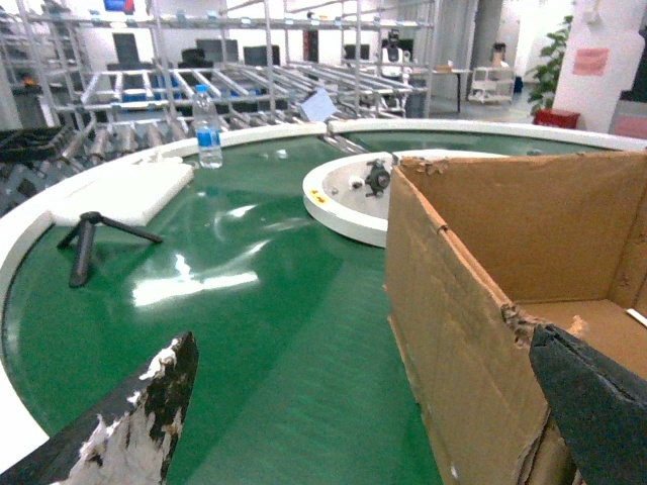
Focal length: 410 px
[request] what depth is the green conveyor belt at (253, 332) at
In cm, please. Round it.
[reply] 51 cm.
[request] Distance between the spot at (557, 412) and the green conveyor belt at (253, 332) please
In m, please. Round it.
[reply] 0.44 m.
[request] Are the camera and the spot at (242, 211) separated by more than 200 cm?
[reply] No.
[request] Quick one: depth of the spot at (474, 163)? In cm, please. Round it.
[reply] 44 cm.
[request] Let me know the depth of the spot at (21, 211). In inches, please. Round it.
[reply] 29 in.
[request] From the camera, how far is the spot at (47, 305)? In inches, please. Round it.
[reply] 22 in.
